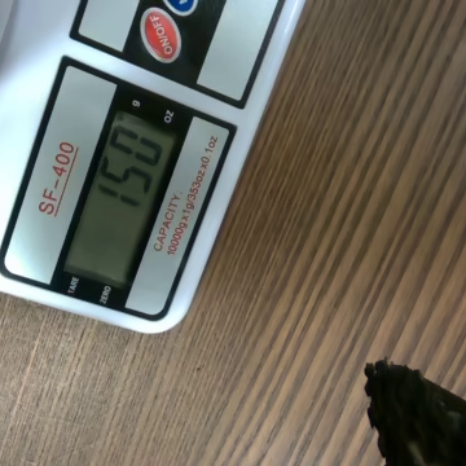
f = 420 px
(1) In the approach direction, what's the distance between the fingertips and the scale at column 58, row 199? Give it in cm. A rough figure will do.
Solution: about 5 cm
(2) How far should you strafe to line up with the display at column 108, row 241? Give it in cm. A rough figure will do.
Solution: 2 cm to the left
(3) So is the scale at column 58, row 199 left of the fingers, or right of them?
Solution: left
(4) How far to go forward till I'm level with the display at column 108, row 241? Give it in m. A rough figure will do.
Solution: about 0.05 m
